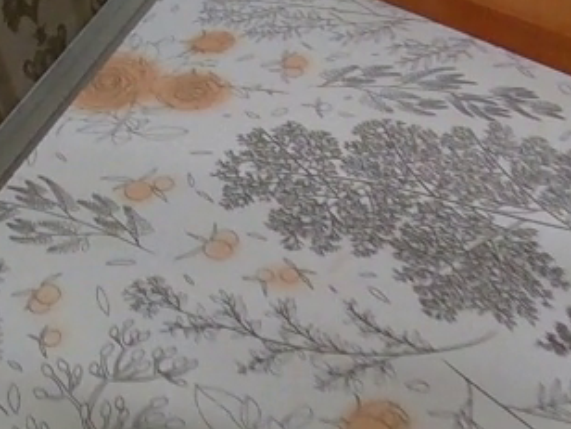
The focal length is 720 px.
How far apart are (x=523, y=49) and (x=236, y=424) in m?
0.230

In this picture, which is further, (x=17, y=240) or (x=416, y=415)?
(x=17, y=240)

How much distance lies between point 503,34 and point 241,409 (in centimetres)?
22.7

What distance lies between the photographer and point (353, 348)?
246mm

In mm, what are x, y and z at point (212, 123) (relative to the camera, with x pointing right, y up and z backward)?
(-33, 40, -330)

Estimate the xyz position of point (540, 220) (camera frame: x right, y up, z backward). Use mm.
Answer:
(97, -3, -285)

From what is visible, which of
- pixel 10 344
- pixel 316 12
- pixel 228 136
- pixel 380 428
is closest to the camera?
pixel 380 428

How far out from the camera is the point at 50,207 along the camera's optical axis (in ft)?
0.975

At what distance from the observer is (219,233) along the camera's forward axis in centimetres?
28.5

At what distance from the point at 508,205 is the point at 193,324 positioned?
0.132m

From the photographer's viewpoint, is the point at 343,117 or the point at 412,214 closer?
the point at 412,214

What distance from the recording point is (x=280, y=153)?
0.316 meters

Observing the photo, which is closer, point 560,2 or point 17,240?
point 17,240

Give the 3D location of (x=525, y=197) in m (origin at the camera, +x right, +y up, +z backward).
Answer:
(0.094, 0.006, -0.293)

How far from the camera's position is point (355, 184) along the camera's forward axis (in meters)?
0.301

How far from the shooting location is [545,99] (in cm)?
33.4

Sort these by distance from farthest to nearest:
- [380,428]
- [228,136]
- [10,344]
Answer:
[228,136], [10,344], [380,428]

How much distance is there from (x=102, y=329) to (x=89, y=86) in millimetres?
146

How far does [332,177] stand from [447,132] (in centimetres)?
5.6

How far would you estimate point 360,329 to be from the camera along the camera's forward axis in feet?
0.825

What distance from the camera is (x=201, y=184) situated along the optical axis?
11.94 inches

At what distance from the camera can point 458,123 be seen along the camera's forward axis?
0.325 metres

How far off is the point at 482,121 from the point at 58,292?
0.193 meters
